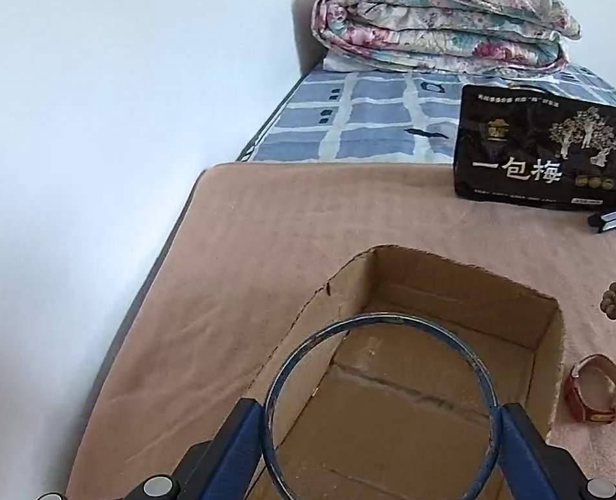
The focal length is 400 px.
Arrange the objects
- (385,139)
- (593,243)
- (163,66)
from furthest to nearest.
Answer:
(385,139), (163,66), (593,243)

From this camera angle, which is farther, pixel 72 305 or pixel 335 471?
pixel 72 305

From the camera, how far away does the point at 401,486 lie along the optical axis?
22.4cm

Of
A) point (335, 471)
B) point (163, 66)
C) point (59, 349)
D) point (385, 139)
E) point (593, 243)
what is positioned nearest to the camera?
point (335, 471)

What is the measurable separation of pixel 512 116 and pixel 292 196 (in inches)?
11.26

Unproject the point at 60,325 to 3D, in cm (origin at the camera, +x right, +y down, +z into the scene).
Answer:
(-22.3, 5.7, 30.4)

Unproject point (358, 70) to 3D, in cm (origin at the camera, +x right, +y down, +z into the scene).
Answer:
(12.0, -50.0, 103.2)

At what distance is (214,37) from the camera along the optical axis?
0.561m

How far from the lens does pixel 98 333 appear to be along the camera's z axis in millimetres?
354

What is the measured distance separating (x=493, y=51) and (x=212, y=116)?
800mm

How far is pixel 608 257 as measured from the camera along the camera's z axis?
368 millimetres

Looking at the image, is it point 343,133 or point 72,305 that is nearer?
point 72,305

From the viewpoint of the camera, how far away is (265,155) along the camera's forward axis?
66.2 centimetres

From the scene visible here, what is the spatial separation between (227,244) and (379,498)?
31.5cm

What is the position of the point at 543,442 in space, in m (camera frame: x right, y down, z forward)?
(0.056, 0.046, 0.077)

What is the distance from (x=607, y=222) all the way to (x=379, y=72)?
2.562 ft

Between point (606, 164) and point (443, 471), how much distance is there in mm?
410

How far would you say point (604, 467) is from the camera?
200 millimetres

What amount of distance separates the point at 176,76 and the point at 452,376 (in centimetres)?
47.9

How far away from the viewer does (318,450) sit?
0.832 feet

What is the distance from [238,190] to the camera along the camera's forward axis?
0.529m

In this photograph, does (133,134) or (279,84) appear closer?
(133,134)

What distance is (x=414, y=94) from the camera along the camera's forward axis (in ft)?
2.772
